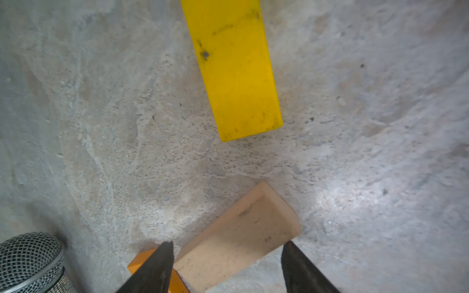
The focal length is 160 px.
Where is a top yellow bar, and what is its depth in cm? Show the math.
Pixel: (225, 25)
Opposite edges: (201, 71), (268, 54)
Size in the image = √((268 − 201)² + (71 − 54)²) = 69 px
Physical size ≈ 2.9 cm
Distance = focal length × physical size / size in the image = 160 × 2.9 / 69 = 6.7 cm
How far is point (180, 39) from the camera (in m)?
0.082
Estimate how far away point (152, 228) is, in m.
0.130
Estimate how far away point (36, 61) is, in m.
0.108
